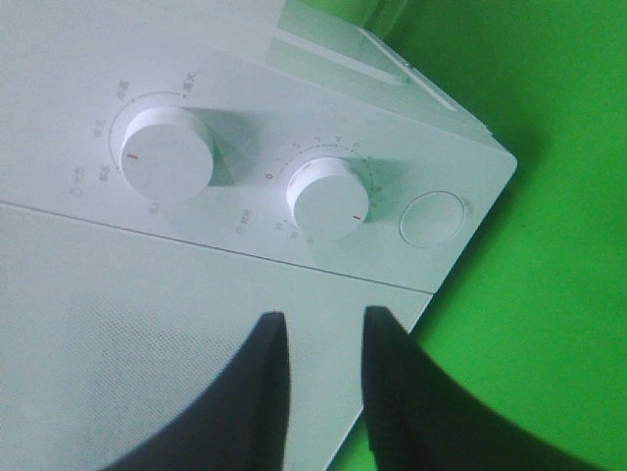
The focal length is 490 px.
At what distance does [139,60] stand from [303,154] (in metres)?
0.077

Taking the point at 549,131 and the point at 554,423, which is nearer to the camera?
the point at 554,423

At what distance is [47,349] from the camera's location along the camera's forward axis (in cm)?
26.1

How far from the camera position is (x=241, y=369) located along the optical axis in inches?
3.39

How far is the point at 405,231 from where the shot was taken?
255mm

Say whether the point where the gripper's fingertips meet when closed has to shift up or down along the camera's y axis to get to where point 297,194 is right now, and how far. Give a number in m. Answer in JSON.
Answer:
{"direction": "up", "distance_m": 0.041}

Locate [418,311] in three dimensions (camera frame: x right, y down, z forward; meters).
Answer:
(0.062, 0.056, 0.290)

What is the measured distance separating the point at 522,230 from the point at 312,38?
163 millimetres

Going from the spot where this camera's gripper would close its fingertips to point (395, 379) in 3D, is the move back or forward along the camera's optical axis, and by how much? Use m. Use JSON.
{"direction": "back", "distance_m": 0.033}

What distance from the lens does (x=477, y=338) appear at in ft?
0.862

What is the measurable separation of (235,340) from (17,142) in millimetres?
150

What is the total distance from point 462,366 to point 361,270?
76mm

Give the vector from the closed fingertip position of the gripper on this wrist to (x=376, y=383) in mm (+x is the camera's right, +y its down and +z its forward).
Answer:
(12, 1, -24)

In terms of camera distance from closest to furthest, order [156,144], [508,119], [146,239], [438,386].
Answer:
1. [438,386]
2. [156,144]
3. [146,239]
4. [508,119]

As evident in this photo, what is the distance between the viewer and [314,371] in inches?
12.03

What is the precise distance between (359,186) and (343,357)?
131mm

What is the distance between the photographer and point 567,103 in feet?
0.826

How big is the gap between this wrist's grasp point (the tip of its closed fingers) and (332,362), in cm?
19.3

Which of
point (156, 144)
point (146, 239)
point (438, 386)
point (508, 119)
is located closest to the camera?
point (438, 386)

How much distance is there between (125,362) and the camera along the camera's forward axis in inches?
10.86

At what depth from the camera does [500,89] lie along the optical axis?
0.301m

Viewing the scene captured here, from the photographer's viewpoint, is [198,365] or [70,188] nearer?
[70,188]

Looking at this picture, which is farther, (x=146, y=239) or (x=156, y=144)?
(x=146, y=239)

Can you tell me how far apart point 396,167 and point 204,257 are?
105mm

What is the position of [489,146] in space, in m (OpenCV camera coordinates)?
(0.086, -0.034, 0.241)

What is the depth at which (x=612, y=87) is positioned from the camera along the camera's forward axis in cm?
23.2

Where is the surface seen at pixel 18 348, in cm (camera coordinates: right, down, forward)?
(-15.3, 6.8, 25.6)
